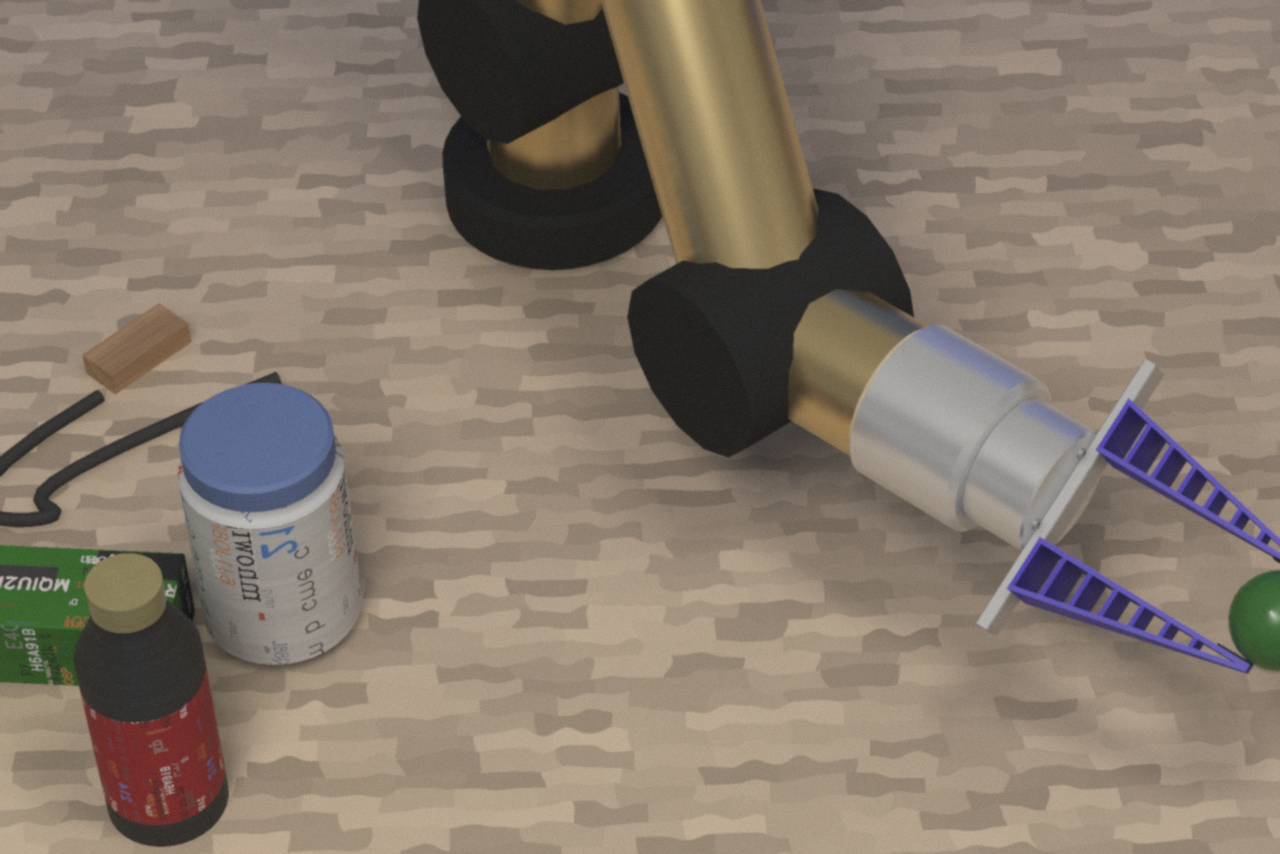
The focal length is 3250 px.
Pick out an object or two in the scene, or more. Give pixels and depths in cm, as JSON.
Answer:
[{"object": "bottle", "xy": [149, 707], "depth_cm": 127.6}]

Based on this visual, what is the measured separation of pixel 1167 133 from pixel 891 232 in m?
0.16

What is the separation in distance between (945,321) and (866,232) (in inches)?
6.99

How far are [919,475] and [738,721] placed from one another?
0.14m

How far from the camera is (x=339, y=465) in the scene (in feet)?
4.46

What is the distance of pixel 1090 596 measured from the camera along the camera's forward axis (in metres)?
1.31

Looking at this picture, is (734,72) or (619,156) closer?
(734,72)

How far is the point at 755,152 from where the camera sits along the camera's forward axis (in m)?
1.35

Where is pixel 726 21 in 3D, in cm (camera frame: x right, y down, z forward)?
(3.6, -16.8, 134.4)

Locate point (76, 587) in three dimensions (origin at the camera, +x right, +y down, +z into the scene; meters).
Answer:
(-0.241, 0.069, 1.388)

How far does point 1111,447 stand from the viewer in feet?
4.31

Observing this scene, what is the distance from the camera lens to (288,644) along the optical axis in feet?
4.56

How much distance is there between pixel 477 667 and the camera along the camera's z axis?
140.2 centimetres

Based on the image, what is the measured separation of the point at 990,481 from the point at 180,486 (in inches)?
13.22

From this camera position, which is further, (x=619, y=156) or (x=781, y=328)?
(x=619, y=156)

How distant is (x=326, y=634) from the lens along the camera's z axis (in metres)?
1.40

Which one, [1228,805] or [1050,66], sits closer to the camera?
[1228,805]

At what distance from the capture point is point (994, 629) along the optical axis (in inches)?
51.85
